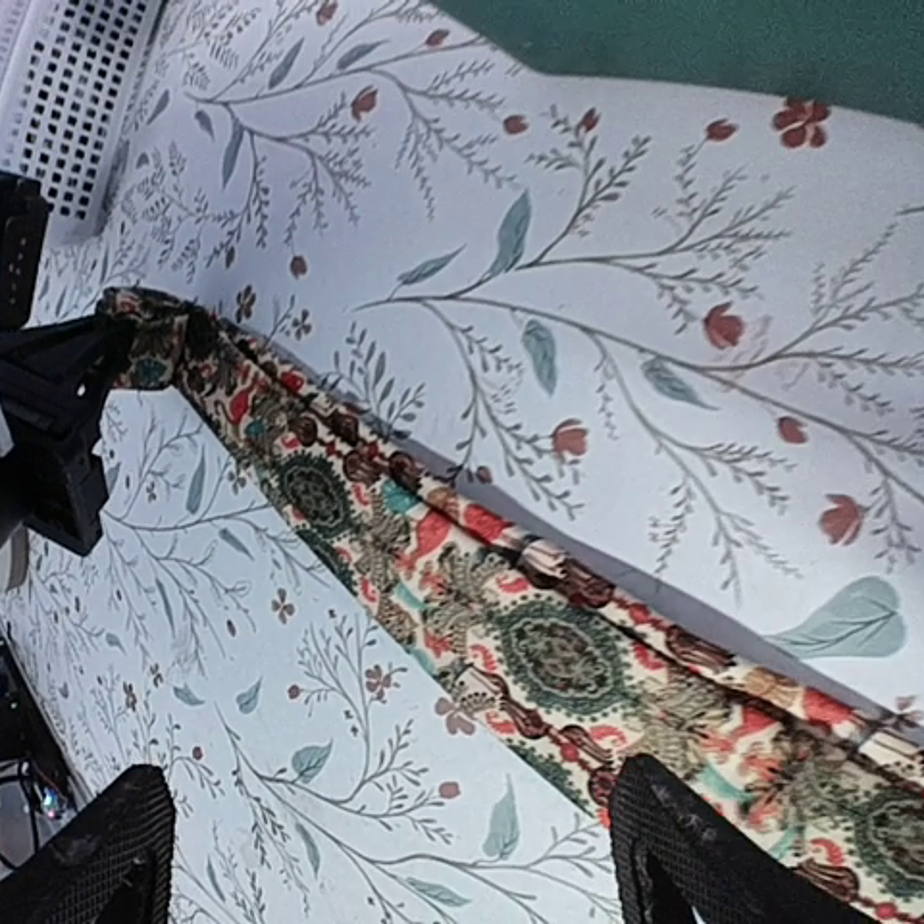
How much approach distance remains between the fingertips and the printed fabric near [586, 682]? Use a full sentence. The approach depth from the fingertips to the printed fabric is about 2.3 inches.
Could you work out how far sideways the hand must move to line up with the printed fabric? Use a full sentence. The sideways correction needed to align the end effector with the printed fabric is 2.1 inches to the right.
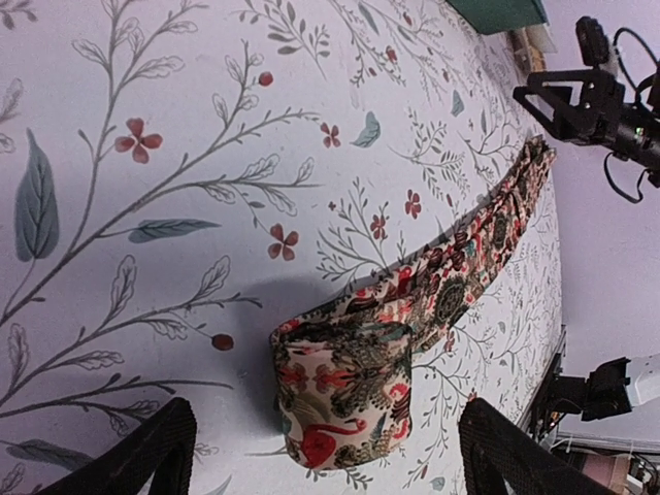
How much approach distance remains between the fingertips and the dark brown floral fabric necktie? Use a full sentence. The approach depth from the fingertips to the dark brown floral fabric necktie is about 0.5 inches.
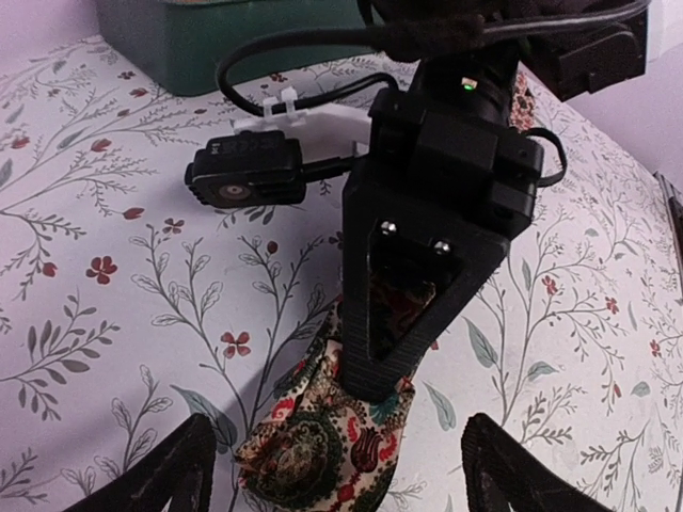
How much approach distance remains between the fingertips and the green tray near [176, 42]? Use a full sentence. The approach depth from the fingertips to the green tray is about 7.7 inches.
